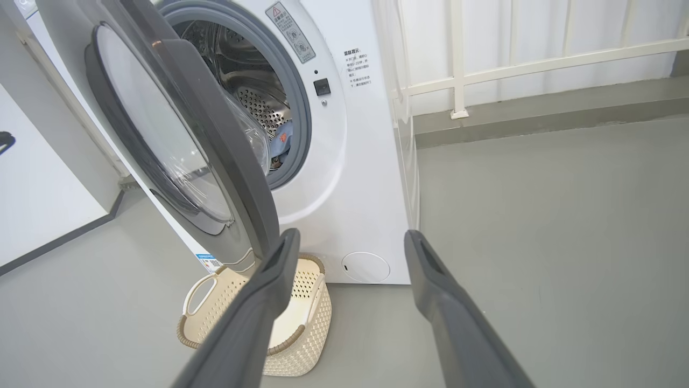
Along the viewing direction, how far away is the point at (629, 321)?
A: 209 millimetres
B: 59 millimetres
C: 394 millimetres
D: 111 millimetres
C: 394 millimetres
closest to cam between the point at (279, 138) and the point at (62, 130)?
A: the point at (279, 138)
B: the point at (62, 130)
A: the point at (279, 138)
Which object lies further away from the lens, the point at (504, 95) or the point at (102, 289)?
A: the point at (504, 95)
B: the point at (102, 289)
A: the point at (504, 95)
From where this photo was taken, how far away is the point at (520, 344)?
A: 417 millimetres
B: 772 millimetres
A: 417 millimetres
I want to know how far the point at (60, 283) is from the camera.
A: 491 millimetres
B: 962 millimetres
B: 962 millimetres
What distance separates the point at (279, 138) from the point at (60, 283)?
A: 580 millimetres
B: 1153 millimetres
B: 1153 millimetres
